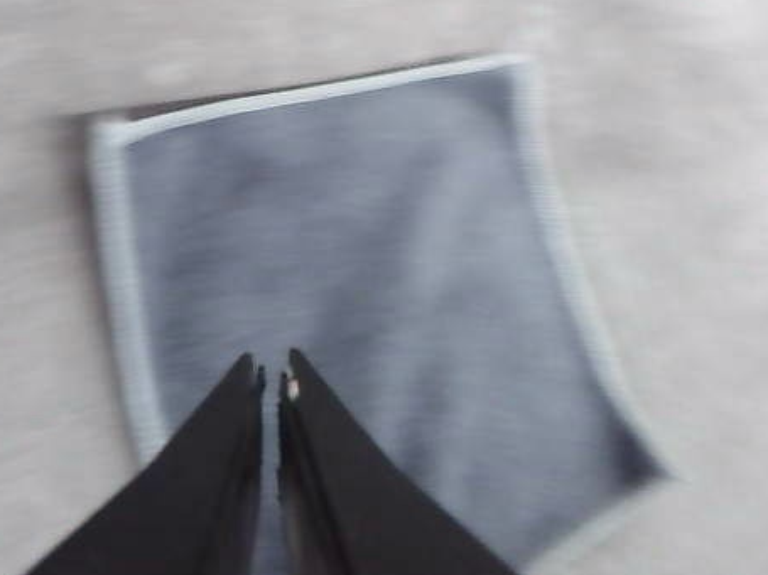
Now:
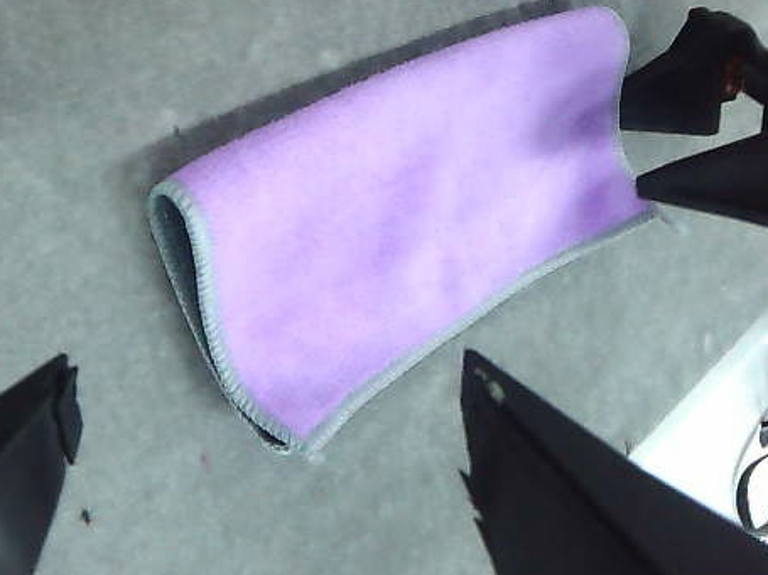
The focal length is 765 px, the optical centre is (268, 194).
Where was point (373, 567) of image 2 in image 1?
out of view
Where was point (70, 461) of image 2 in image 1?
on the gripper
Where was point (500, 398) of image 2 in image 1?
on the gripper
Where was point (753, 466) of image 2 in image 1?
out of view
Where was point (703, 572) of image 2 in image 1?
on the gripper
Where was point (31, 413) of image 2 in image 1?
on the gripper
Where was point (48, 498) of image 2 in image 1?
on the gripper
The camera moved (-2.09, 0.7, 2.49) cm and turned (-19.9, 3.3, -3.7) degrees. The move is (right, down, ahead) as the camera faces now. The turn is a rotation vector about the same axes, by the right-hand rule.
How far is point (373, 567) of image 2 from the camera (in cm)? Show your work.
Match in image 1: out of view, so can't triangulate
Depth by eye ≈ 32.0 cm
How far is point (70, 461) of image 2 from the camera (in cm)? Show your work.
Match in image 1: it moves with the camera, so can't triangulate
Depth by eye ≈ 12.1 cm
